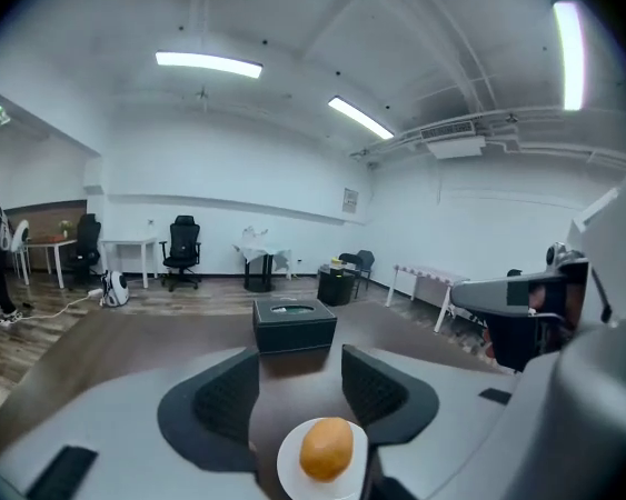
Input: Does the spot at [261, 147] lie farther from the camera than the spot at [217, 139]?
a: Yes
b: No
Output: a
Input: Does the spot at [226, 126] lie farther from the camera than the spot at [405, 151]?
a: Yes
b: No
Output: b
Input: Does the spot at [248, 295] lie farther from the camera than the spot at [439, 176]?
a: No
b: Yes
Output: a
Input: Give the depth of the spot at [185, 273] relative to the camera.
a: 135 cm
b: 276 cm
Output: b
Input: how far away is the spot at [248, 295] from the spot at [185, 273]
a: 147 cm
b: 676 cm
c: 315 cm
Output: a
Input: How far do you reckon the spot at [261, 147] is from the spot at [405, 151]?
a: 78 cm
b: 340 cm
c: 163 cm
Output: b
